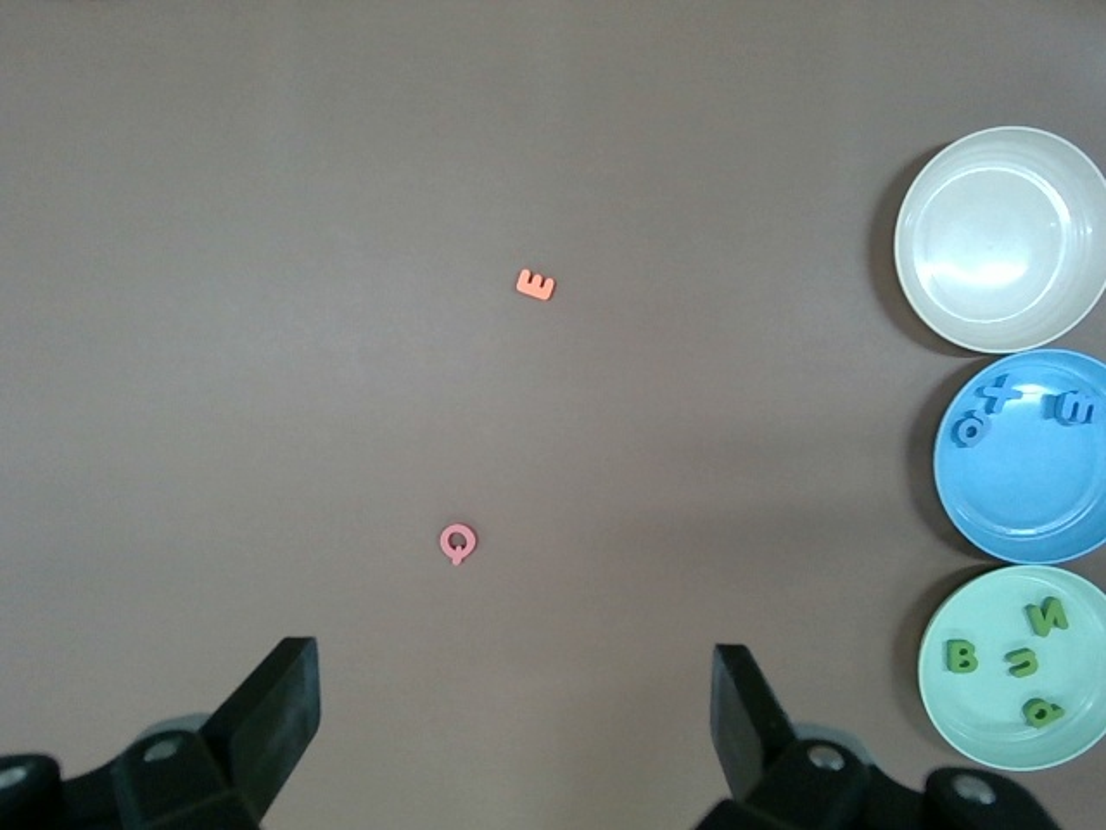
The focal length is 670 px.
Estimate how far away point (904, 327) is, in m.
0.620
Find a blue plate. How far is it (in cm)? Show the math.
Location: (1020, 453)
Edges: (1020, 353), (1020, 562)
Size in the image = 562 − 353 = 209 px
Actual size ≈ 19.4 cm
Distance from the camera = focal length × actual size ÷ size in the image = 670 × 19.4 ÷ 209 = 62.2 cm
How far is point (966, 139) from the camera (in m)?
0.584
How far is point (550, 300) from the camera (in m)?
0.620
